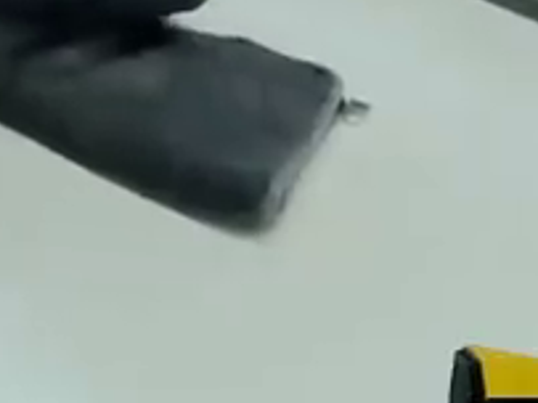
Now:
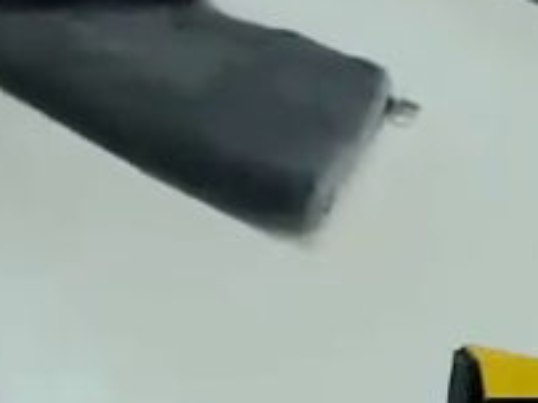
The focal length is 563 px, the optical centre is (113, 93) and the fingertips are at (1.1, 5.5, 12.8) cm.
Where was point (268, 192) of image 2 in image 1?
[224, 194]
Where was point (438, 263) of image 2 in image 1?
[395, 259]
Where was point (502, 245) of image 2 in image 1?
[461, 240]
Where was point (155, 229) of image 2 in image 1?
[118, 232]
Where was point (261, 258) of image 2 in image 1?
[223, 262]
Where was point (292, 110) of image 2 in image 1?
[247, 114]
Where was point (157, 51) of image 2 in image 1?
[118, 61]
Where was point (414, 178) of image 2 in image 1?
[373, 178]
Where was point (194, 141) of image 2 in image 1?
[153, 147]
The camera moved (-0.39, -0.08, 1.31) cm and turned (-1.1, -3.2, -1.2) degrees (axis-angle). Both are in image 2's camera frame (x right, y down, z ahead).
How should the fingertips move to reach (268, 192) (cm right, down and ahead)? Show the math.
In image 1: (224, 194)
Lens distortion: too large to triangulate
Estimated depth ≈ 27.6 cm
Right of the camera ≈ 7.9 cm
Down from the camera ≈ 5.1 cm
Offset = (right, down, depth) - fingertips = (7.9, 5.1, 27.6) - (1.1, 5.5, 12.8) = (6.8, -0.4, 14.8) cm
Between the fingers? no
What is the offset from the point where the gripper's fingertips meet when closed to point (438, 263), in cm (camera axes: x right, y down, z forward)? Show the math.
In image 1: (395, 259)
Lens distortion: too large to triangulate
Estimated depth ≈ 25.0 cm
Right of the camera ≈ 17.0 cm
Down from the camera ≈ 9.0 cm
Offset = (right, down, depth) - fingertips = (17.0, 9.0, 25.0) - (1.1, 5.5, 12.8) = (15.9, 3.5, 12.2) cm
Between the fingers? no
